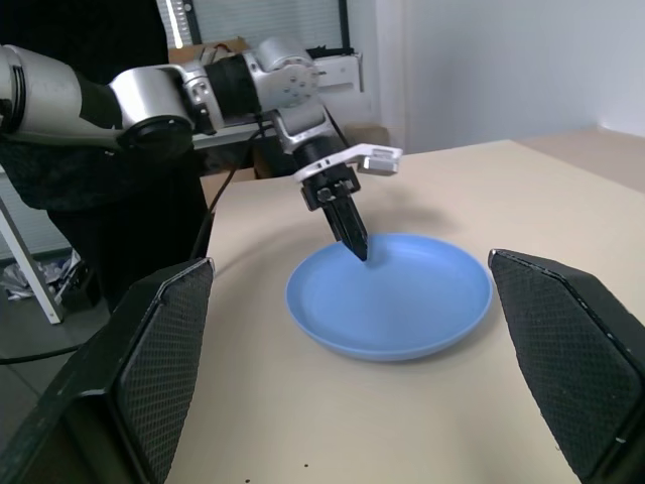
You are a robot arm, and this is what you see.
the point at x=468, y=294 range from camera = 34.2 centimetres
the point at x=449, y=299 z-depth = 34.6 centimetres
the point at x=29, y=111 depth (from camera) = 28.9 centimetres
the point at x=420, y=375 z-depth = 28.3 centimetres
sensor-to-point at x=311, y=344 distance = 32.8 centimetres
the point at x=409, y=409 or the point at x=154, y=72 farther away = The point at x=154, y=72
direct distance the point at x=420, y=375–the point at x=409, y=409 = 3.1 centimetres
